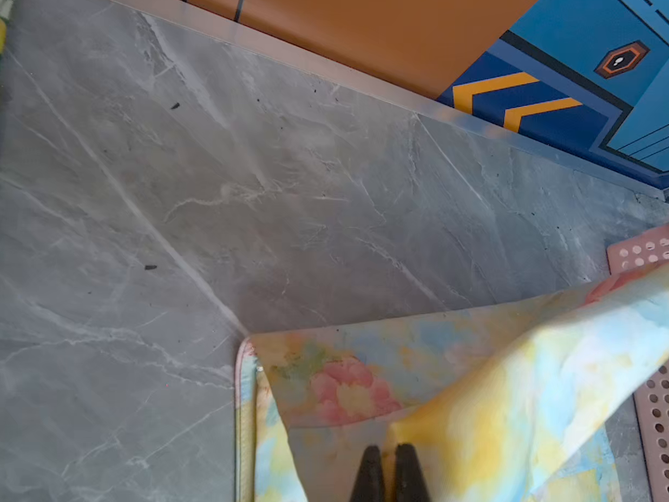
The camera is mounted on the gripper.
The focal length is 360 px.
Input: The point at (x=592, y=48) or the point at (x=71, y=501), which one's closer?
Output: the point at (x=71, y=501)
Input: What's the length of the vector from the point at (x=275, y=44) to the point at (x=555, y=175), in millimetres? Roughly is fine.
Output: approximately 347mm
Input: Distance of the point at (x=592, y=48) relative to the point at (x=249, y=248), in millimetres? Roughly is fine.
Output: approximately 354mm
